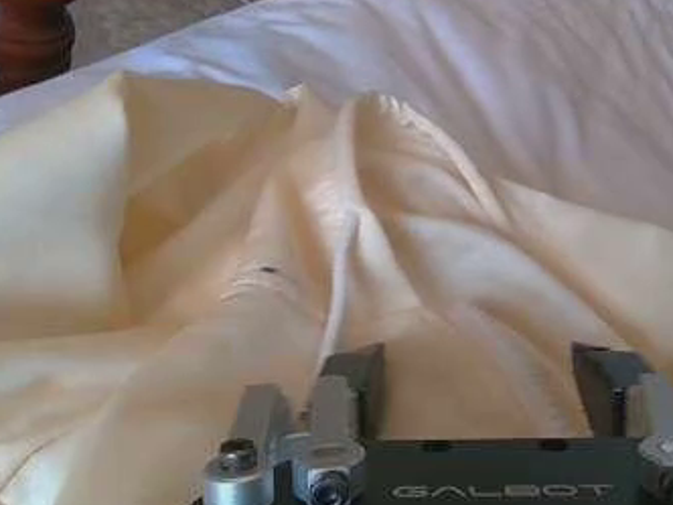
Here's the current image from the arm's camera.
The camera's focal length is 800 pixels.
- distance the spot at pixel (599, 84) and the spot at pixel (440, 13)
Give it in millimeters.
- Best guess: 168 mm.
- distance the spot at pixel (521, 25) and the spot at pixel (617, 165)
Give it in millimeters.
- Best guess: 168 mm.
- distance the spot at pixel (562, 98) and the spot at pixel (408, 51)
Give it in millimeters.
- Best guess: 128 mm.
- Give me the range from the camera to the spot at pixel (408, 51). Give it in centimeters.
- The spot at pixel (408, 51) sits about 50.6 cm away.
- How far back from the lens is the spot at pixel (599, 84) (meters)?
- Looks like 0.646 m.
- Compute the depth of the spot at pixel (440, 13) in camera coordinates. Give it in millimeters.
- 567 mm or so.
